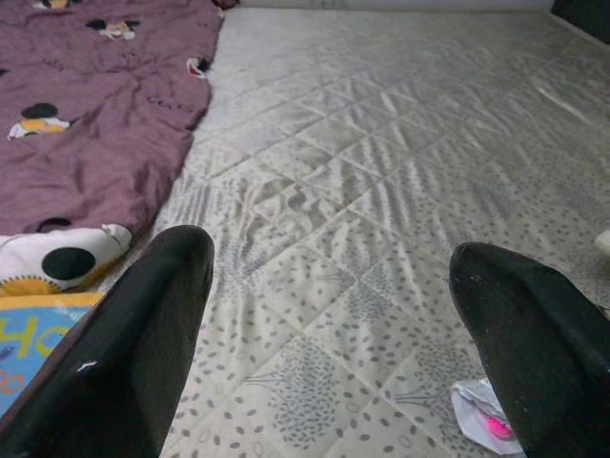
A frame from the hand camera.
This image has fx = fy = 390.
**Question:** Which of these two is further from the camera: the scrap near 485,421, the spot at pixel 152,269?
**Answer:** scrap near 485,421

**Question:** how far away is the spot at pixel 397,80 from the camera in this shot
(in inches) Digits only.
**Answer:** 34.8

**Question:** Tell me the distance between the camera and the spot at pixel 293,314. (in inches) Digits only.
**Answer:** 17.0

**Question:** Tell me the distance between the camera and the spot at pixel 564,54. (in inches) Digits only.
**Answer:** 41.0

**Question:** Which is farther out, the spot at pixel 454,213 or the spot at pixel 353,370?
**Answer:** spot at pixel 454,213

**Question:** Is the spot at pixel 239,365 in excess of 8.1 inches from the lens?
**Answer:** Yes

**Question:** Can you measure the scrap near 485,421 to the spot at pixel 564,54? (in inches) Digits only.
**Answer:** 42.9

